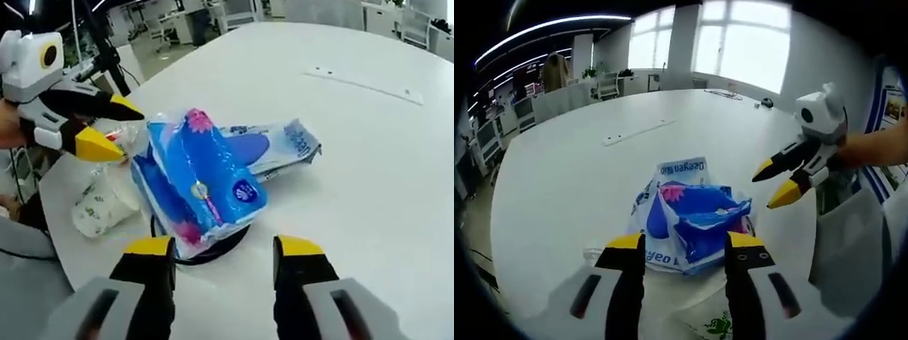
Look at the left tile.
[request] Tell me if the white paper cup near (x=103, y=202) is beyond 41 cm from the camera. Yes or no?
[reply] No
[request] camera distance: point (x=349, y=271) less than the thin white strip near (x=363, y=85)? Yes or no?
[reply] Yes
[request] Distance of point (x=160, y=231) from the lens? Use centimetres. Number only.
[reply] 20.9
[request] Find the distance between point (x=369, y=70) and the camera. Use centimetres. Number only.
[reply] 34.2
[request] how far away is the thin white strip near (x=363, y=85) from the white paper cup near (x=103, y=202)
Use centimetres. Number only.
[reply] 49.2
